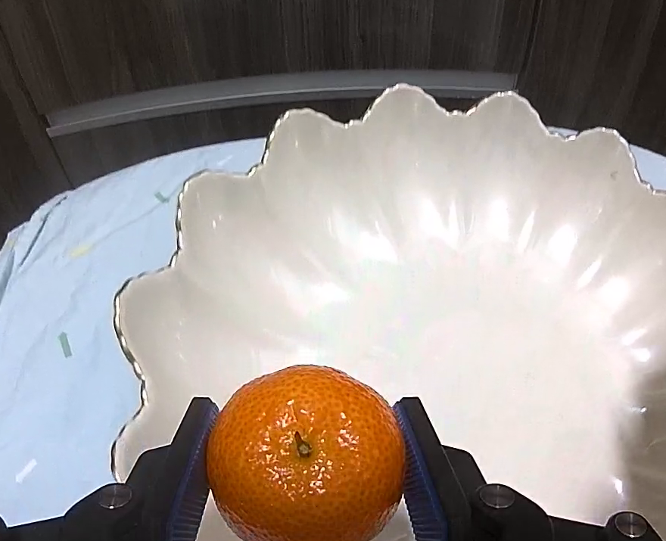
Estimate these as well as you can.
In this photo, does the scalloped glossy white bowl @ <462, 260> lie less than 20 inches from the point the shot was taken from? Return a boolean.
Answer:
true
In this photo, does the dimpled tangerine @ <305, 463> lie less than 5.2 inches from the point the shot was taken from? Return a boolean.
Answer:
true
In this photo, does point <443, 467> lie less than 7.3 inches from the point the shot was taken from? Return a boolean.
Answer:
true
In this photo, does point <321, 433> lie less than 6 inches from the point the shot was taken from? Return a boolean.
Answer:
true
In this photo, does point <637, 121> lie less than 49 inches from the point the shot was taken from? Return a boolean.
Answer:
true
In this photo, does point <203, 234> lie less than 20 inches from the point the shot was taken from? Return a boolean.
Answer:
true
